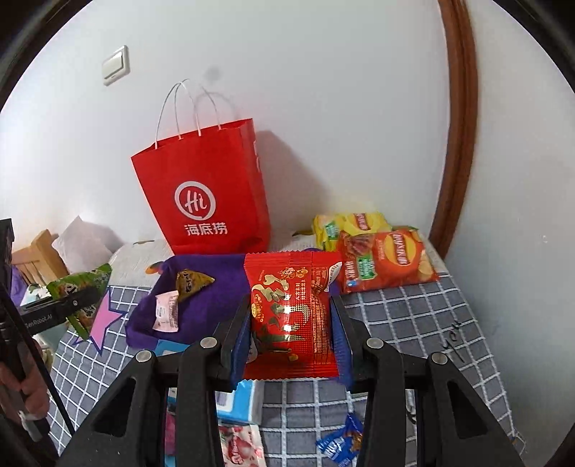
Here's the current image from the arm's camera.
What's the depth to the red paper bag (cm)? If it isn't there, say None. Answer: ~36.3 cm
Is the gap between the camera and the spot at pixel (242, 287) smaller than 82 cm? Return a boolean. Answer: true
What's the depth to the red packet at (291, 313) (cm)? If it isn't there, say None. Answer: ~10.3 cm
